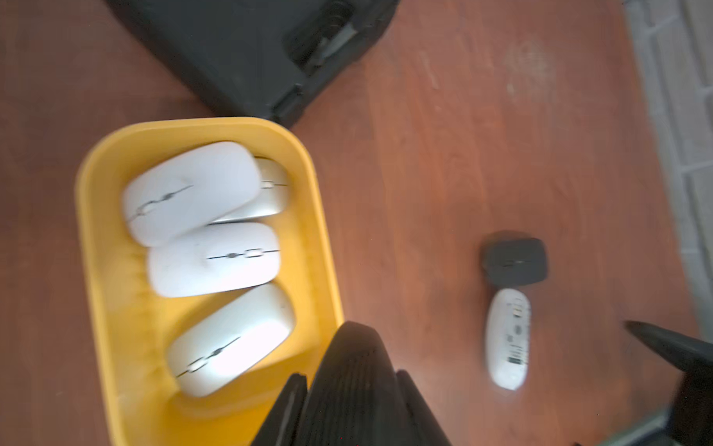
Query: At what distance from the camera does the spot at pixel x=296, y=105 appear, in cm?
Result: Around 25.6 cm
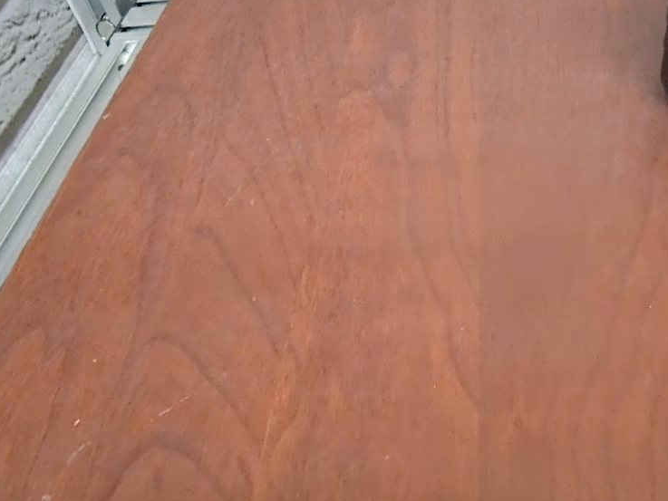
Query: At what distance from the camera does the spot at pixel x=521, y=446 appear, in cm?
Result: Around 16.6 cm
